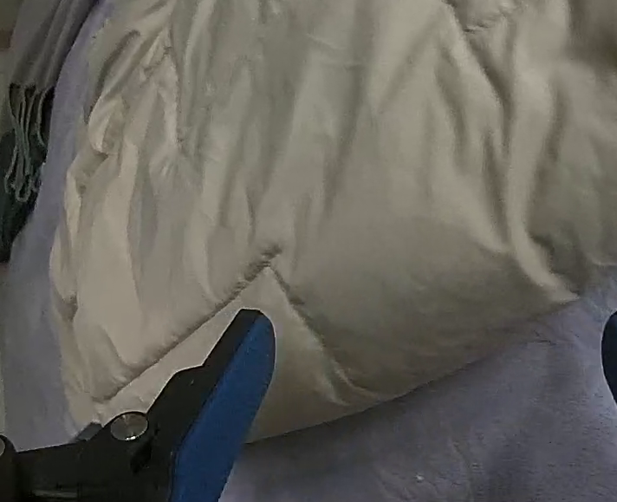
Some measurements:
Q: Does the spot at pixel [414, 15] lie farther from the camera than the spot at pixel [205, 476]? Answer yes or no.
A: Yes.
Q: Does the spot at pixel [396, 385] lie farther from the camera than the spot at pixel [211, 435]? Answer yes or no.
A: Yes.
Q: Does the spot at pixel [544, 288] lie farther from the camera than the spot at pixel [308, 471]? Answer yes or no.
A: No.
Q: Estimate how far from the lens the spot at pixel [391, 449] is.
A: 0.207 m.
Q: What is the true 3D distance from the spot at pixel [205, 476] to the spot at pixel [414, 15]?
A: 0.128 m.
